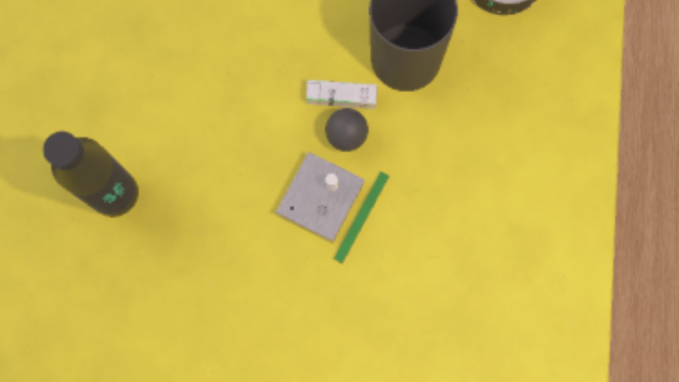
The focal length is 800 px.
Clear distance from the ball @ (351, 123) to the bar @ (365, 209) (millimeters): 31 millimeters
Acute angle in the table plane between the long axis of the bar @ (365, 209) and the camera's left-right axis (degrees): 62°
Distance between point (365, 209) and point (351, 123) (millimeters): 86 millimeters
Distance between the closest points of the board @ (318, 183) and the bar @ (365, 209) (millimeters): 8 millimeters
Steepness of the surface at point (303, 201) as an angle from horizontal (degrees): 1°
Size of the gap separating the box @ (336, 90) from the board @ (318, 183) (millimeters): 54 millimeters
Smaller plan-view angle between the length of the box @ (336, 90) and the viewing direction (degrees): 81°
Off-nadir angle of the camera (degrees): 14°
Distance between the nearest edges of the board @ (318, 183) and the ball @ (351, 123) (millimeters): 14 millimeters
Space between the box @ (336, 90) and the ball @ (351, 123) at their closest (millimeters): 10 millimeters
